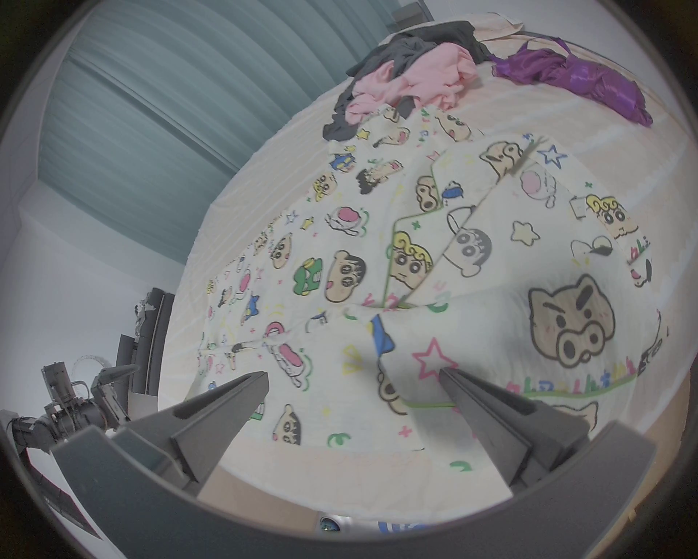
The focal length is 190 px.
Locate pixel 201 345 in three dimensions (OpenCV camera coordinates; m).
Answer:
(-0.318, 0.144, 0.329)

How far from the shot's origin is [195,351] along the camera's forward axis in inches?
13.94

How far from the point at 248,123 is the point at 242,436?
1691 mm

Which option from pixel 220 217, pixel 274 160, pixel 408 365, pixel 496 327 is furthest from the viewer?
pixel 220 217

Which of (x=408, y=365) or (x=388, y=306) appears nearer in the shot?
(x=408, y=365)

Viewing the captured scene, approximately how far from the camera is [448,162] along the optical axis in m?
0.149

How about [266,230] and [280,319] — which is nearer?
[280,319]

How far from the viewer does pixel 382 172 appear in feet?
0.698

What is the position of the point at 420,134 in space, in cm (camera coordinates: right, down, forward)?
(9.0, -18.2, 19.1)

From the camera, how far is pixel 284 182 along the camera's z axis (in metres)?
0.398

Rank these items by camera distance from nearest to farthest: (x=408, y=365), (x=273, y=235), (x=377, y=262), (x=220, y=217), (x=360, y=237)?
(x=408, y=365) < (x=377, y=262) < (x=360, y=237) < (x=273, y=235) < (x=220, y=217)

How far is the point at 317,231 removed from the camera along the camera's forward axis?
0.238 metres

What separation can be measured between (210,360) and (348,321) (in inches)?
11.32

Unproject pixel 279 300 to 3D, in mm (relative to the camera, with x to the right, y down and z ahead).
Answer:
(-90, 27, 233)

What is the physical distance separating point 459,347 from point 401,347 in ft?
0.109

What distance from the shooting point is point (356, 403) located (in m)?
0.118

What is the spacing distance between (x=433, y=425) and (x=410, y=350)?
48 millimetres

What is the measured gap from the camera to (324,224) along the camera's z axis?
0.235 m

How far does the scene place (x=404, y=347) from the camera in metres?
0.105

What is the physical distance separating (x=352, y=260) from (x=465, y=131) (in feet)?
0.613

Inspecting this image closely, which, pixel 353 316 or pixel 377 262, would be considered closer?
pixel 353 316

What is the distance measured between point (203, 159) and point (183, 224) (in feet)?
2.578

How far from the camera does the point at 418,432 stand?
0.091 m
